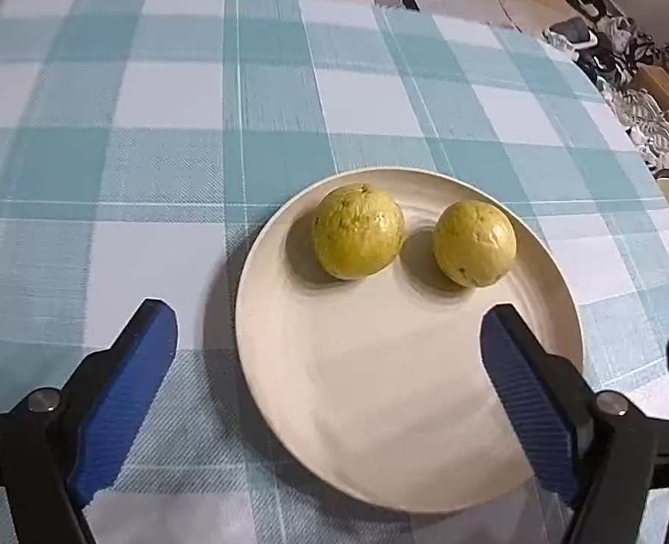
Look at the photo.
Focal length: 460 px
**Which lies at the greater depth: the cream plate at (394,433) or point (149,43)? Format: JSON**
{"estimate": "point (149,43)"}

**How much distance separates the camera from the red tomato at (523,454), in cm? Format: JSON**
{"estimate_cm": null}

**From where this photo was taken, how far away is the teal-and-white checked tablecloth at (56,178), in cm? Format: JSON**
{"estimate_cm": 27.5}

